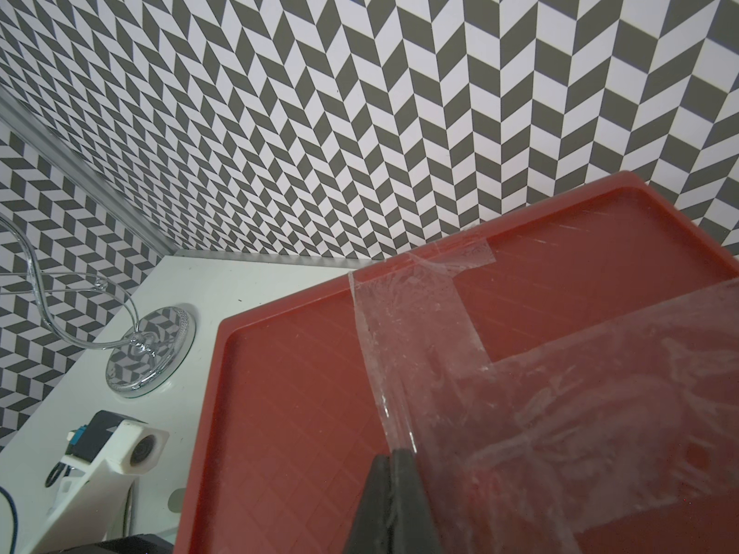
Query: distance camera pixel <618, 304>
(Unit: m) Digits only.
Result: 0.124
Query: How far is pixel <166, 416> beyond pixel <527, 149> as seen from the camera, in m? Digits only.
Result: 0.097
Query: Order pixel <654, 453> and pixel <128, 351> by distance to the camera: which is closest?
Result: pixel <654, 453>
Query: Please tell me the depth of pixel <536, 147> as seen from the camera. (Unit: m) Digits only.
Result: 0.353
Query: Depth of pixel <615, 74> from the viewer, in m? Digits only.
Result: 0.290
